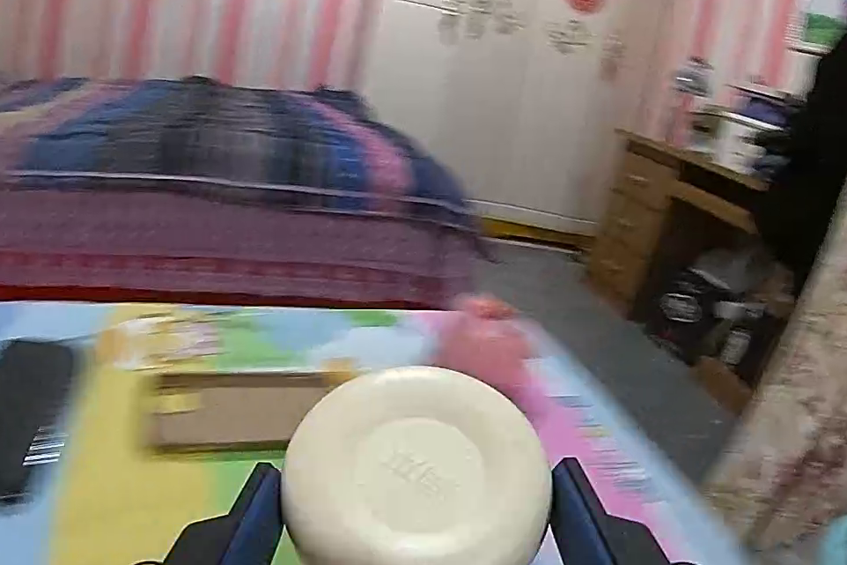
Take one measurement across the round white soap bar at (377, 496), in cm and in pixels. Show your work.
Real span ≈ 5.5 cm
Endpoints: (282, 496), (549, 496)
Apparent span = 549 - 282 = 267 px
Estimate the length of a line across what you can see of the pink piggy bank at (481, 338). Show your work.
Real span ≈ 7.1 cm
Endpoints: (446, 322), (526, 359)
Apparent span = sqrt((526 - 446)^2 + (359 - 322)^2) = 88 px
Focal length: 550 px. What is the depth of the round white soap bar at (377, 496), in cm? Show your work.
Depth = focal length * real span / apparent span = 550 * 5.5 / 267 = 11.3 cm
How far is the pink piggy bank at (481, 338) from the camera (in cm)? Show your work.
Depth = focal length * real span / apparent span = 550 * 7.1 / 88 = 44.4 cm
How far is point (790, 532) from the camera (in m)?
0.94
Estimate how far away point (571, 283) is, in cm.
241.9
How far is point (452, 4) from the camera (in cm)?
218.6
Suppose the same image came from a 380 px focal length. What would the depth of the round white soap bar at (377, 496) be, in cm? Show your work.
Depth = focal length * real span / apparent span = 380 * 5.5 / 267 = 7.8 cm
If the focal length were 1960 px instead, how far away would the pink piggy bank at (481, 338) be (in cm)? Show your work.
Depth = focal length * real span / apparent span = 1960 * 7.1 / 88 = 158.1 cm
